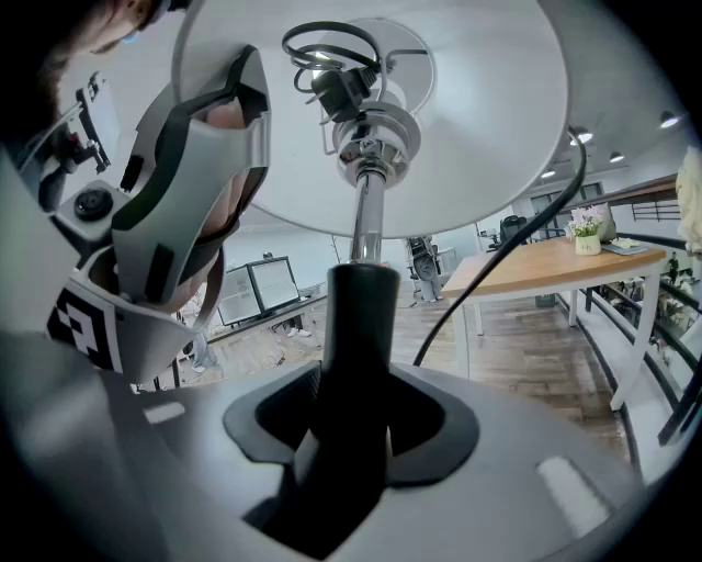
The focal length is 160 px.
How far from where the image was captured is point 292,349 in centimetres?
236.0

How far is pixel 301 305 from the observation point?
4.822ft

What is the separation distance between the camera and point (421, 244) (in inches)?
120.84

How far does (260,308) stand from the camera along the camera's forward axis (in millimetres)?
1252

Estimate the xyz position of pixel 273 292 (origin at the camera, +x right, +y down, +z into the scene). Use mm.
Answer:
(-683, 113, 1350)

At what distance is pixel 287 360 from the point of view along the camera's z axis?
2.033m

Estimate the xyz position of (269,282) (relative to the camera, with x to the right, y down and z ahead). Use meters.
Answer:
(-0.716, 0.028, 1.335)

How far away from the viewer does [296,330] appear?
2.984 m

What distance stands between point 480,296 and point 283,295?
4.635 ft

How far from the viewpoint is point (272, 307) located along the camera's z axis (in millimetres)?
1312

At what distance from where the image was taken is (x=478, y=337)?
1352 mm

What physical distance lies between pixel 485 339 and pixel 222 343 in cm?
224.8

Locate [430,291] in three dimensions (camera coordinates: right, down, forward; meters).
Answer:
(1.489, 0.230, 3.010)

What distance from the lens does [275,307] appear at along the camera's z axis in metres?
1.338
